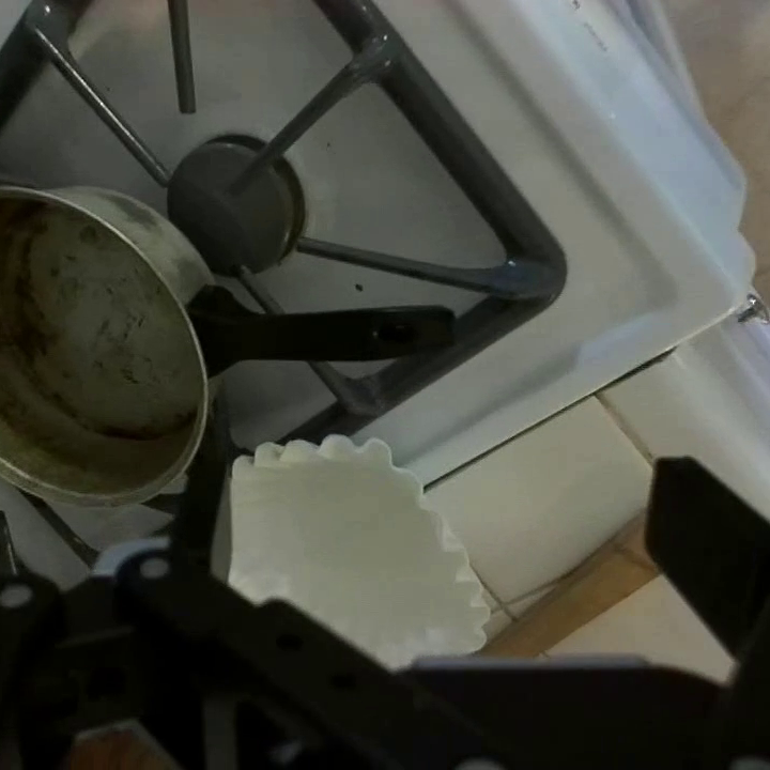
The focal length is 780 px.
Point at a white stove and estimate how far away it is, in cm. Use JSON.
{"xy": [566, 92], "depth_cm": 31.2}
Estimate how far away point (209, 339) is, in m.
0.342
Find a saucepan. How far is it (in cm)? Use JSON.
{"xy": [76, 327], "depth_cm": 42.4}
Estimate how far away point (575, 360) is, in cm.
35.9
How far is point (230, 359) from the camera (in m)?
0.345
